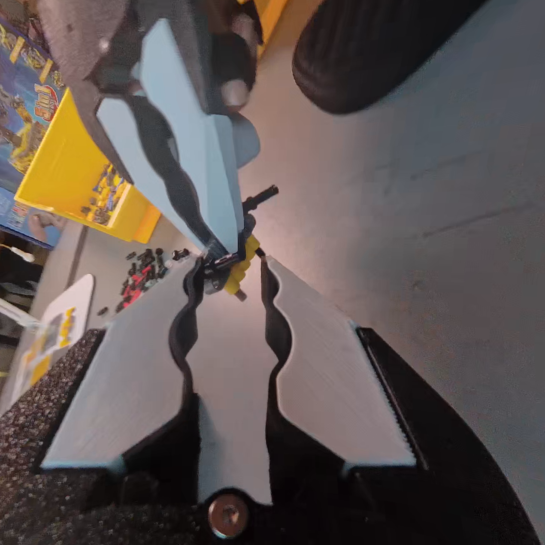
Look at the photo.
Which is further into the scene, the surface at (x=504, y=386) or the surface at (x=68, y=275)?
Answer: surface at (x=68, y=275)
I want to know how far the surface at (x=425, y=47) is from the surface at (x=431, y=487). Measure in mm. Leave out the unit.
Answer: 244
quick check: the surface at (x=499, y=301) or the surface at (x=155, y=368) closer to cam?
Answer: surface at (x=155, y=368)
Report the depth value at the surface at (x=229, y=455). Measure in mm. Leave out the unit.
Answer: 205
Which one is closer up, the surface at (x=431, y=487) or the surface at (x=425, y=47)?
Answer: surface at (x=431, y=487)
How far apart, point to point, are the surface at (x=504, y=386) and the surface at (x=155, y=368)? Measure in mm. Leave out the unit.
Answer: 136
